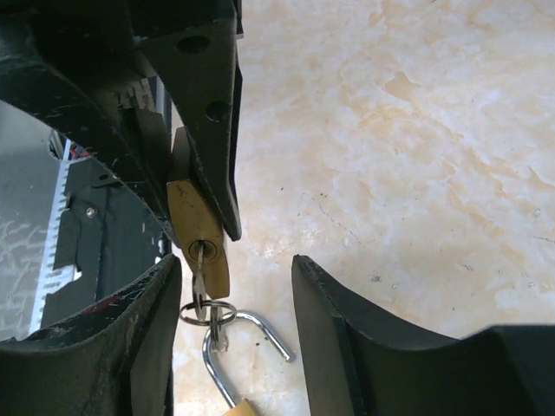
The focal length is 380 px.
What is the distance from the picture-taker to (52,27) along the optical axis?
78mm

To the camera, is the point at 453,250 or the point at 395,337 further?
the point at 453,250

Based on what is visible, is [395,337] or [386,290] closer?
[395,337]

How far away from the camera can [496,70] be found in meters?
0.36

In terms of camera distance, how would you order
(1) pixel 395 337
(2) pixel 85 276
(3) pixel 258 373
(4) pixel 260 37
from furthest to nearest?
(4) pixel 260 37 → (2) pixel 85 276 → (3) pixel 258 373 → (1) pixel 395 337

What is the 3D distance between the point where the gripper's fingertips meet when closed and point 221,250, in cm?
1.2

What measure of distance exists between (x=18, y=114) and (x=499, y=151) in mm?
559

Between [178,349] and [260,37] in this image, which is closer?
[178,349]

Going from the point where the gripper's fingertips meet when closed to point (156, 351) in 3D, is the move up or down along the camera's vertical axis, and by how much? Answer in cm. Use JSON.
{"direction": "down", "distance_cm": 1.7}

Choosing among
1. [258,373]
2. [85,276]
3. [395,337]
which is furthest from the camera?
[85,276]

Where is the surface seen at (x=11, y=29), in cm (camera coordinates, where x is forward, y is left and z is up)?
(7.1, 5.4, 3.6)

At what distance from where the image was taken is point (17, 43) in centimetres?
7.2

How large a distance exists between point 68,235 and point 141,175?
28.2 centimetres

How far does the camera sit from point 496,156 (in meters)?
0.32

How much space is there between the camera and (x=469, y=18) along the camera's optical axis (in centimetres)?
40.5

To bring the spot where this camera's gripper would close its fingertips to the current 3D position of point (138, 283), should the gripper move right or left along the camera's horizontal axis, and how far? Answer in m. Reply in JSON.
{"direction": "left", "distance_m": 0.025}

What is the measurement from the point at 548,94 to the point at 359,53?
17.7cm

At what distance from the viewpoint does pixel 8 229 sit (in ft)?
1.23

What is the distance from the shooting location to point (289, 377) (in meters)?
0.26

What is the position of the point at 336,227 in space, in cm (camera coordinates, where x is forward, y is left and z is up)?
(31.5, -4.8, -1.6)

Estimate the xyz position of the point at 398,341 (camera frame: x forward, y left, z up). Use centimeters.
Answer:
(6.8, -2.1, -2.4)

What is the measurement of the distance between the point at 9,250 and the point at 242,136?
0.876ft

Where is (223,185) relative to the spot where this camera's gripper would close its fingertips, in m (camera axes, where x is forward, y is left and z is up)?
(-0.007, 0.005, 0.030)

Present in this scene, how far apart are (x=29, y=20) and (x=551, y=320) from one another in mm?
311

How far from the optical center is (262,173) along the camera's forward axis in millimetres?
357

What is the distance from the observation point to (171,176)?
0.14 meters

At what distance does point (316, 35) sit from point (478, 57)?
6.78 inches
